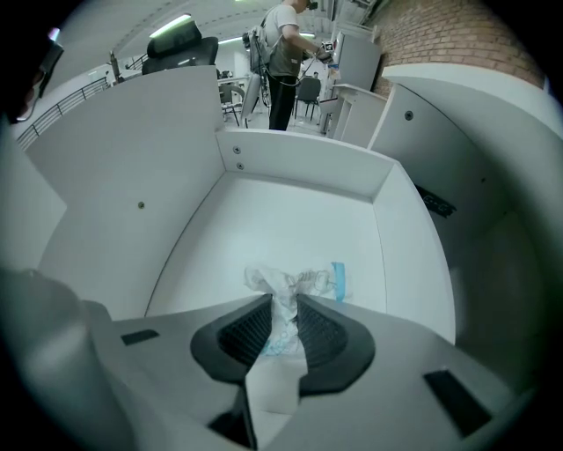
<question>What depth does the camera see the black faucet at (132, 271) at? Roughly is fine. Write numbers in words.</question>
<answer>Not in view.</answer>
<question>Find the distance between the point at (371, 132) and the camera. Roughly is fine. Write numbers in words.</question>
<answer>Five hundred thirty-eight millimetres.</answer>
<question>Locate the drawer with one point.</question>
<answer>(299, 177)</answer>
